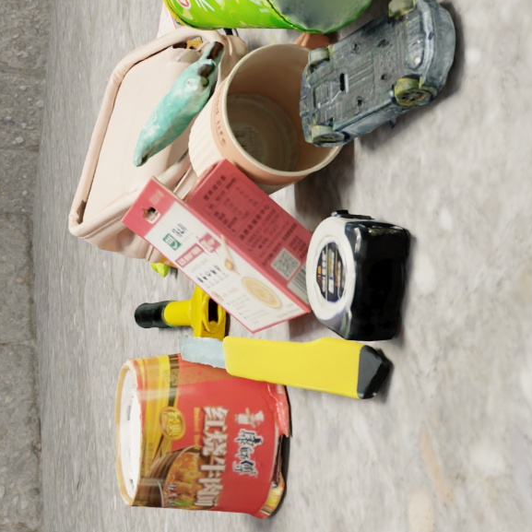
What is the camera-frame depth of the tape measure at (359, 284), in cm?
47.5
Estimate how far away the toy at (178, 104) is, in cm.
63.0
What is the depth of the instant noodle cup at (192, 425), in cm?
65.4
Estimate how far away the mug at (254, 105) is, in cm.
56.5
